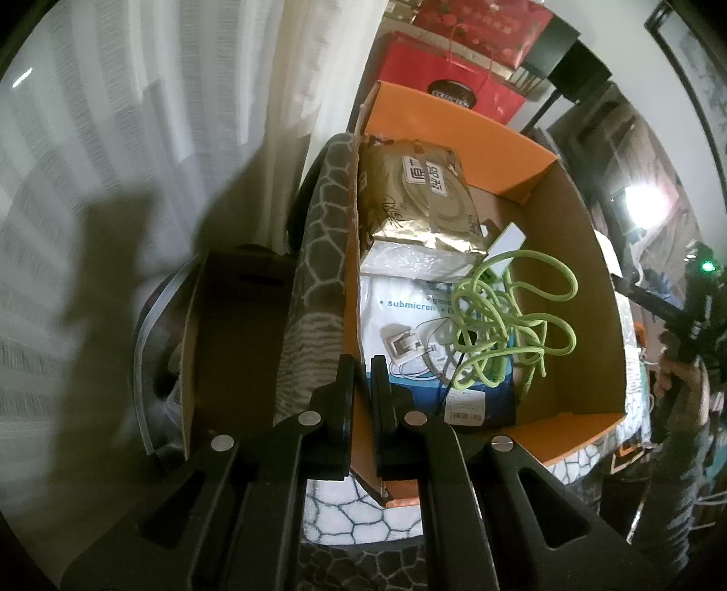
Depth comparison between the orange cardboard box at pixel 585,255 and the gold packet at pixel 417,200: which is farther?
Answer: orange cardboard box
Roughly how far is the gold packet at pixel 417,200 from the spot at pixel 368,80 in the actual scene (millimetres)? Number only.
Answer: 481
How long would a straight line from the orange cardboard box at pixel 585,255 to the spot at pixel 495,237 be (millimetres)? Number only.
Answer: 109
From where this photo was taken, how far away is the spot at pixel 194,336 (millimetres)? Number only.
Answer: 333
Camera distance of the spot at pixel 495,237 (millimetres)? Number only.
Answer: 289
